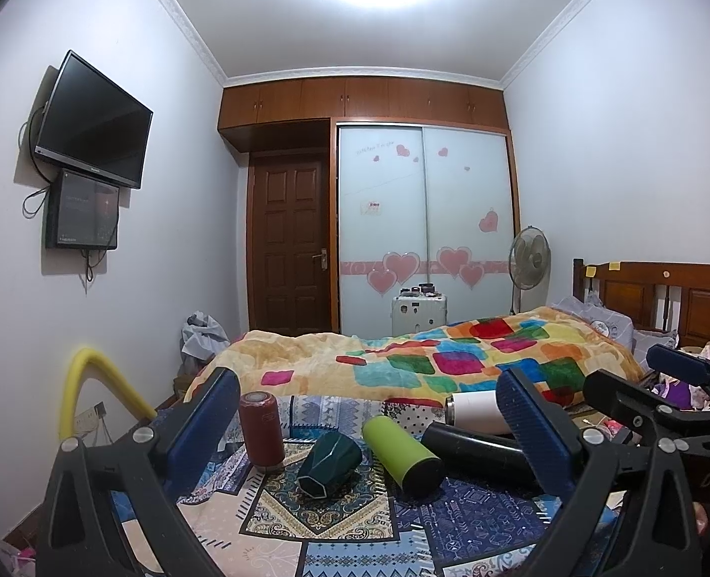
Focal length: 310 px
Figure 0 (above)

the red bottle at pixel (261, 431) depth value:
38.8cm
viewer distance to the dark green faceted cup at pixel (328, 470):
34.5cm
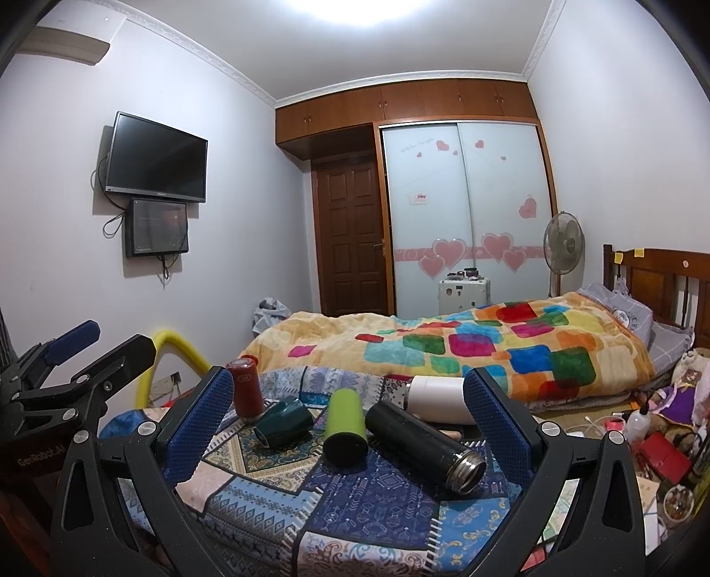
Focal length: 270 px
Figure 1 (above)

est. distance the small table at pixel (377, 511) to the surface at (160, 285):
148.4cm
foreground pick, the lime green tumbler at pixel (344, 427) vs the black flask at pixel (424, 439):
the black flask
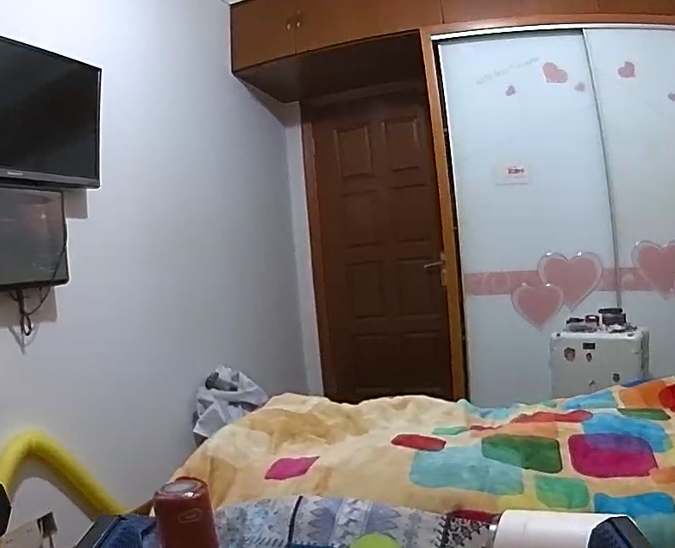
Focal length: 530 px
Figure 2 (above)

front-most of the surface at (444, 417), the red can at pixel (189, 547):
the red can at pixel (189, 547)
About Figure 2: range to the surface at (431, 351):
293.1cm
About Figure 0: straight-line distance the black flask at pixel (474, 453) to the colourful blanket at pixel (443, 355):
65.2cm
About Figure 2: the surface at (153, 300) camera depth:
196.2cm
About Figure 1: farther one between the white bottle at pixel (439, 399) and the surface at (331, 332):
the surface at (331, 332)
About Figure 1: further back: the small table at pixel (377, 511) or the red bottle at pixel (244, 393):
the red bottle
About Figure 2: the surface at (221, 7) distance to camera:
260.6cm
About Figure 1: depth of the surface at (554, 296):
164.0cm
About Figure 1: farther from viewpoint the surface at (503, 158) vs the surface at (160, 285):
the surface at (503, 158)
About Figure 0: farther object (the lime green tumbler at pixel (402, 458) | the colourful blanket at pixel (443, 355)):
the colourful blanket
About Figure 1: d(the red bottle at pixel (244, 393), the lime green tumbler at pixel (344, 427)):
21.2cm
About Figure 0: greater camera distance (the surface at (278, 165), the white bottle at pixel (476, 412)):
the surface at (278, 165)
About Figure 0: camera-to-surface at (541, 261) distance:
180.6cm
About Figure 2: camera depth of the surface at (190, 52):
233.6cm
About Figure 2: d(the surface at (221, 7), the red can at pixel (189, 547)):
280.2cm
